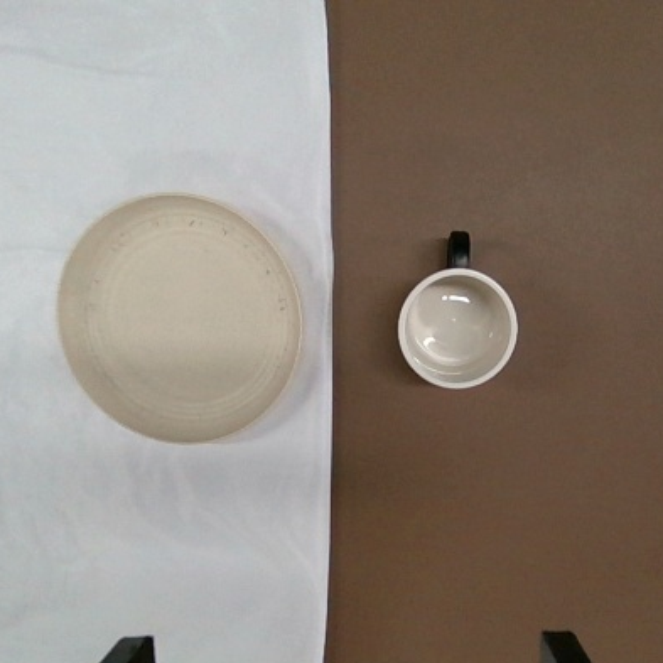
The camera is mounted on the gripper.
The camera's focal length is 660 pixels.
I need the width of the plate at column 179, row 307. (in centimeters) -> My estimate is 22.4cm.
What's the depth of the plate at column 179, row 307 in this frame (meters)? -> 0.607m or so.
